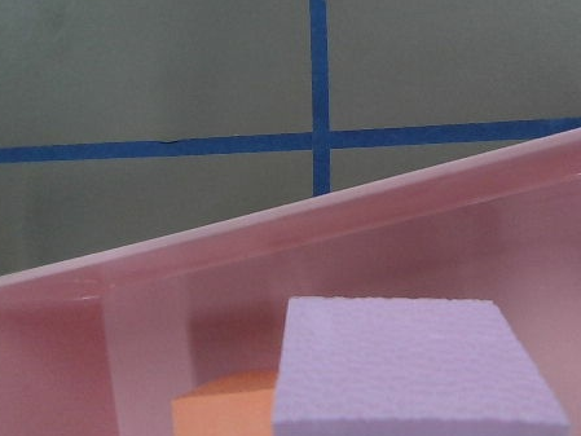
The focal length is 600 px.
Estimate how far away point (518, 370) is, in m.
0.099
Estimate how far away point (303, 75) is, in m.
0.346
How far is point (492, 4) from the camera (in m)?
0.325
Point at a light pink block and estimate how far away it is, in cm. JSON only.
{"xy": [392, 381], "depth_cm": 9.6}
